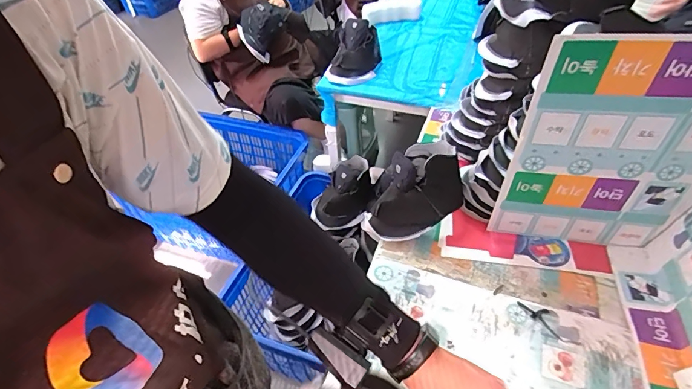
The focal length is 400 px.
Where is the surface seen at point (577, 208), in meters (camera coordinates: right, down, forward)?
(0.469, 0.028, 0.808)

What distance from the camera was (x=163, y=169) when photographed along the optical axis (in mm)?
333

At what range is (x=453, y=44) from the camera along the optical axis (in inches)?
62.89

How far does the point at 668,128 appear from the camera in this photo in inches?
25.61

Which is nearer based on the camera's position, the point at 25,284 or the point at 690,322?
the point at 25,284

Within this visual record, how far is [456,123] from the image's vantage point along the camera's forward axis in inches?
43.75

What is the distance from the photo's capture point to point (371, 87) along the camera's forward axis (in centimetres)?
139.6

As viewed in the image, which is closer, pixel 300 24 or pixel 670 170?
pixel 670 170

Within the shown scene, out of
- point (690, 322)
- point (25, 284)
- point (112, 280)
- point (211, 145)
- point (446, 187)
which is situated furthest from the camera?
point (446, 187)

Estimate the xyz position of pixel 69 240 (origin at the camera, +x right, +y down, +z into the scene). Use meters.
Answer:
(-0.177, 0.029, 0.255)

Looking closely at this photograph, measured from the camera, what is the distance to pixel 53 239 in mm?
244

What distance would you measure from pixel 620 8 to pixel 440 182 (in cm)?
44.4

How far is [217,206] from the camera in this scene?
41.4 centimetres

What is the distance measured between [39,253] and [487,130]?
3.208ft

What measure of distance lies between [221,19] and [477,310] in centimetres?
162.6

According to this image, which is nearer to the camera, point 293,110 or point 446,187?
point 446,187

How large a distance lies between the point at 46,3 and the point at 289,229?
0.888 feet

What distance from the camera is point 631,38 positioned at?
1.817ft

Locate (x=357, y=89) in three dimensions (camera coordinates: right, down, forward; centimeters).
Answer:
(4.1, -36.7, 139.6)

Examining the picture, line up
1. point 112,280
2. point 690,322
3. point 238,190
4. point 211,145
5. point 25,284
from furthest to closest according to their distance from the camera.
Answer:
point 690,322 → point 238,190 → point 211,145 → point 112,280 → point 25,284

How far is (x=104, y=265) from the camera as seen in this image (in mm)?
287

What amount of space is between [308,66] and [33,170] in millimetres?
1900

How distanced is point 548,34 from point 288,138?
1.234 m
